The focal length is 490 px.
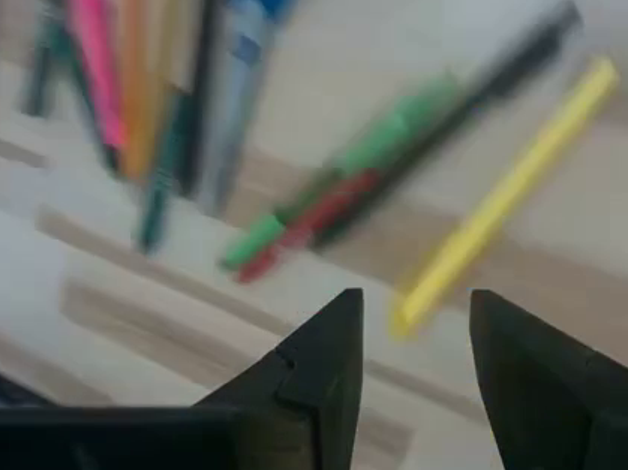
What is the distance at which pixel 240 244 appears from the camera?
0.241 meters

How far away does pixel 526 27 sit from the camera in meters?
0.181

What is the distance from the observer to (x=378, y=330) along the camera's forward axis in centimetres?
22.1

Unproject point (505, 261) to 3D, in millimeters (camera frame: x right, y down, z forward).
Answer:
(80, 11, 195)

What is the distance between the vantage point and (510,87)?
0.186 metres

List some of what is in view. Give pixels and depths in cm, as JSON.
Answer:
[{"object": "black pen", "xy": [528, 57], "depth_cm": 18.2}, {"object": "yellow marker", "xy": [505, 199], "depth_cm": 18.9}, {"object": "green marker", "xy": [342, 177], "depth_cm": 21.9}]

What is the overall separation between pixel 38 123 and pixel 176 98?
96 millimetres

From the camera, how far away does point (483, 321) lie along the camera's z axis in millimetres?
91

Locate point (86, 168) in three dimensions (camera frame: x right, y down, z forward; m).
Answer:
(-0.124, -0.037, 0.281)

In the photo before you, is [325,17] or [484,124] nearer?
[484,124]

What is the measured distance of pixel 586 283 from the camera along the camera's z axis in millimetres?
183

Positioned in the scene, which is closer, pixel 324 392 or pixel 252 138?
pixel 324 392

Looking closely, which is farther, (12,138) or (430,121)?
(12,138)

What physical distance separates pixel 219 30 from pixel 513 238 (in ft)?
0.545

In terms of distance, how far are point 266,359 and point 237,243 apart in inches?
6.84

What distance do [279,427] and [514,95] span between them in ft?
0.591

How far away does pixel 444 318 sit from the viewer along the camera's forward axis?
20.8 cm

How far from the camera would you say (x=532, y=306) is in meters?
0.192
